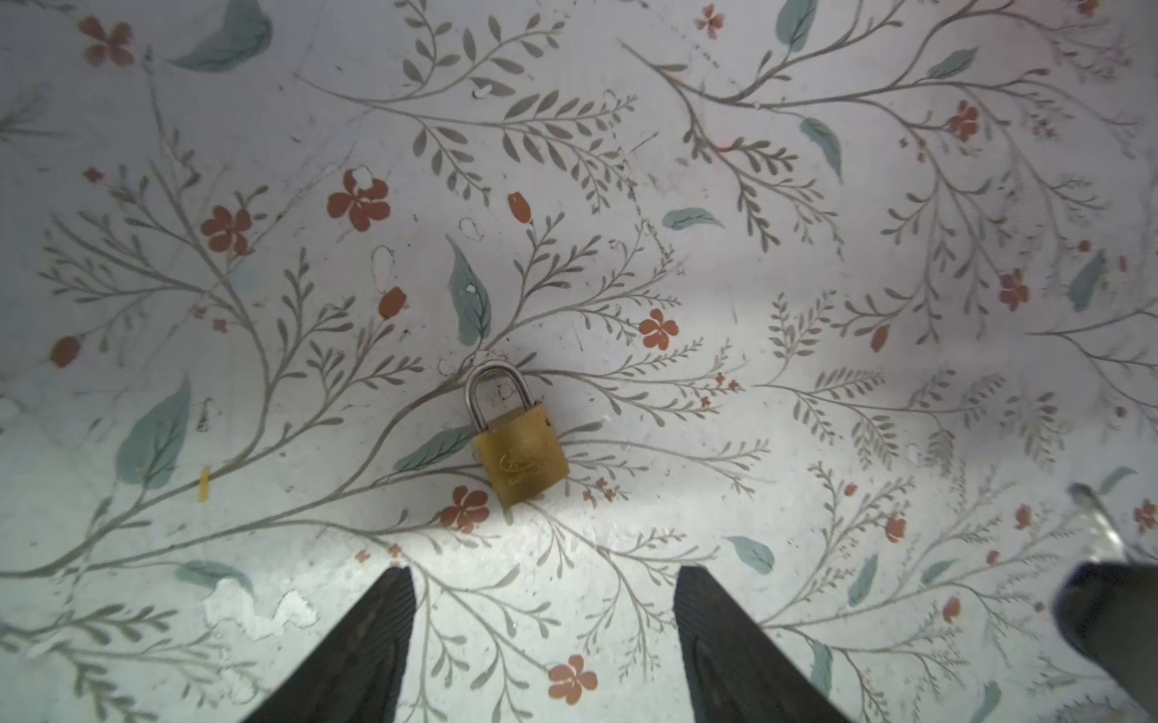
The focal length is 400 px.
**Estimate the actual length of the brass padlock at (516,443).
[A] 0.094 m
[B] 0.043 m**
B

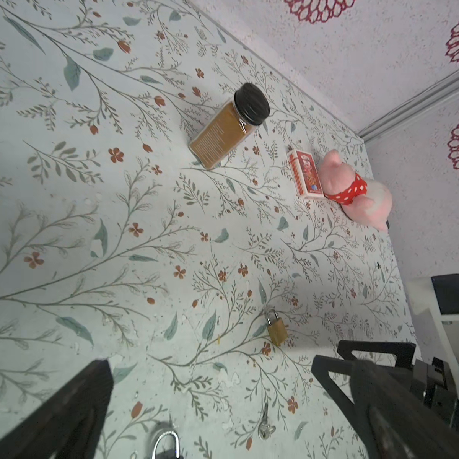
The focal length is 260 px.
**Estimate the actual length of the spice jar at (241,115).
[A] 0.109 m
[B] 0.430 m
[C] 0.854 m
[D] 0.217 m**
A

